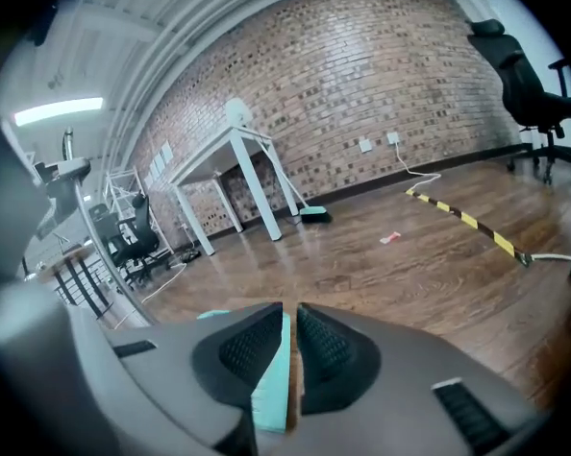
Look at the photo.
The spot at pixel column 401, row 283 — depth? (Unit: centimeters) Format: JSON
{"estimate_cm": 26.7}
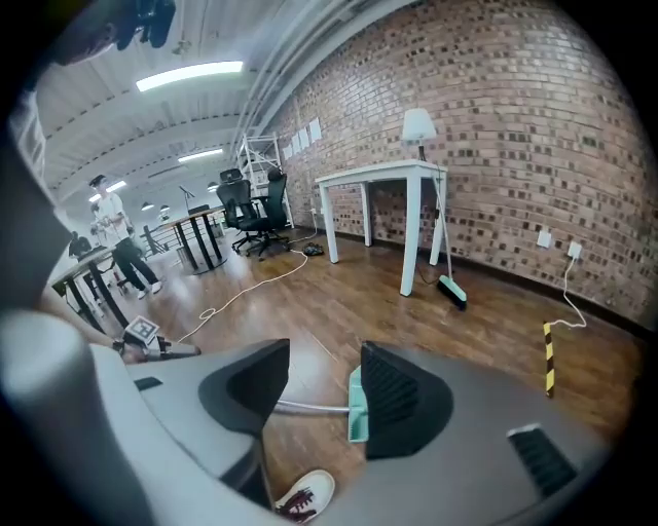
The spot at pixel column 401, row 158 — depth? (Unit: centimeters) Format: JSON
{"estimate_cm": 105.6}
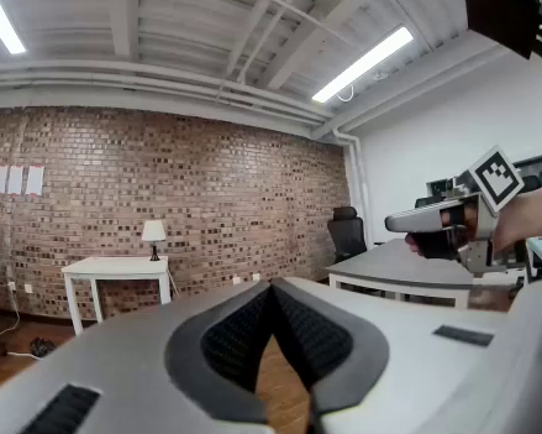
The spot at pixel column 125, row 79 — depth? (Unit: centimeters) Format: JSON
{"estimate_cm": 118.3}
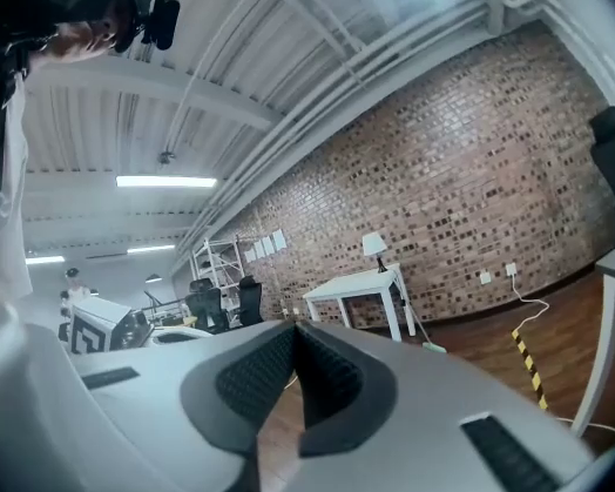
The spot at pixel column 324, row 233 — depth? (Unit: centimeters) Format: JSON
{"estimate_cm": 209.9}
